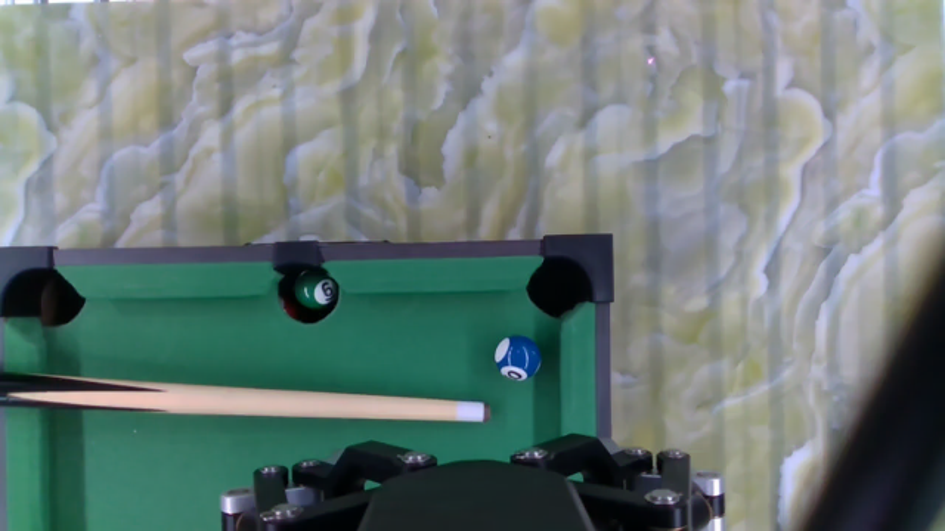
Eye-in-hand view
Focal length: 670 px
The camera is 390 mm above the table.
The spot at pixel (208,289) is 17 mm above the table.
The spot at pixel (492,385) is 0 mm above the table.
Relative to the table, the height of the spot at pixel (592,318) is 18 mm.
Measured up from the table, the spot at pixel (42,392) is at 32 mm.
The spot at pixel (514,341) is 19 mm above the table.
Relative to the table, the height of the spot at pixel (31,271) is 17 mm.
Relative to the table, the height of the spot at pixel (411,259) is 19 mm.
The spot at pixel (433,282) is 18 mm above the table.
